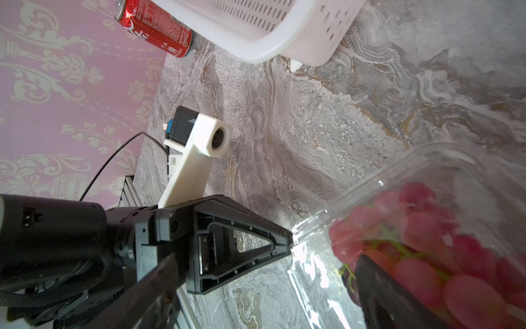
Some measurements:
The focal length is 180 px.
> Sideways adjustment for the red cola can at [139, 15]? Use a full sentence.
The side offset from the fingertips to the red cola can at [139, 15] works out to 20 cm left.
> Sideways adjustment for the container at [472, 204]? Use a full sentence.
The side offset from the fingertips to the container at [472, 204] works out to 14 cm right.
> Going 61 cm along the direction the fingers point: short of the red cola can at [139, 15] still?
no
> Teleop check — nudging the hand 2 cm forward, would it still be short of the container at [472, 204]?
yes
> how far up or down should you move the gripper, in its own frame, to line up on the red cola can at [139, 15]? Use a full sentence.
Looking through the wrist camera, the vertical separation between the gripper's forward line and the red cola can at [139, 15] is 15 cm up.
